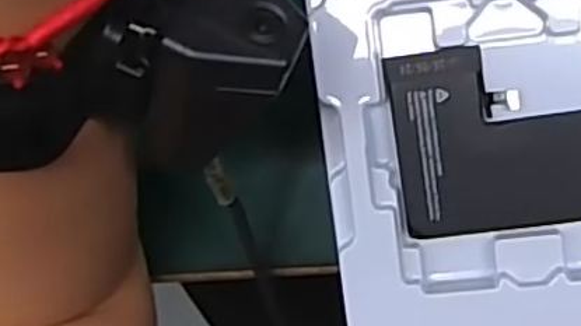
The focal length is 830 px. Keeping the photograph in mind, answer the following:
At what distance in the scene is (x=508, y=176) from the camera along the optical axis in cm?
25.8

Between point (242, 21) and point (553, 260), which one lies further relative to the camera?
point (553, 260)

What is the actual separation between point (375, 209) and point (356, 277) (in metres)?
0.02

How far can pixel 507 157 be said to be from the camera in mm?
257

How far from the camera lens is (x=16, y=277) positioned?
262 mm

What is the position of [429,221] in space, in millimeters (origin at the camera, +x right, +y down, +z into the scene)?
(44, 19, 261)

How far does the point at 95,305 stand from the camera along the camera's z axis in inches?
11.95

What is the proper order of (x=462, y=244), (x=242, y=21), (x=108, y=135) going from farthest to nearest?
(x=462, y=244), (x=108, y=135), (x=242, y=21)

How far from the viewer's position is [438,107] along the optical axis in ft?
0.84

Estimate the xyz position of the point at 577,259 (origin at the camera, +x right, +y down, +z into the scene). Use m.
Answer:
(0.091, 0.031, 0.253)

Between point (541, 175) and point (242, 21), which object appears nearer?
point (242, 21)

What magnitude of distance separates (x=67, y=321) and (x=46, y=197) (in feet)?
0.22

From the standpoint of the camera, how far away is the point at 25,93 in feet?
0.61

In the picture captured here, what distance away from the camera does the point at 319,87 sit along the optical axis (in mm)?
257

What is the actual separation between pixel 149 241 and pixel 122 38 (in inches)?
6.30

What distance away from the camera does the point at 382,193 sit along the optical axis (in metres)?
0.26

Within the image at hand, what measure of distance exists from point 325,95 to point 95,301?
11.5 cm

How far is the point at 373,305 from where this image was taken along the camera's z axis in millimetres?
262

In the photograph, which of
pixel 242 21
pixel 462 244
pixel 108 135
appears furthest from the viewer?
pixel 462 244

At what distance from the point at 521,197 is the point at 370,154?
1.99 inches

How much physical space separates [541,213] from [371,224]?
5.5cm

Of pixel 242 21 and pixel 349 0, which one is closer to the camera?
pixel 242 21

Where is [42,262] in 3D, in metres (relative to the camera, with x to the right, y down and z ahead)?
(-0.075, 0.031, 0.265)
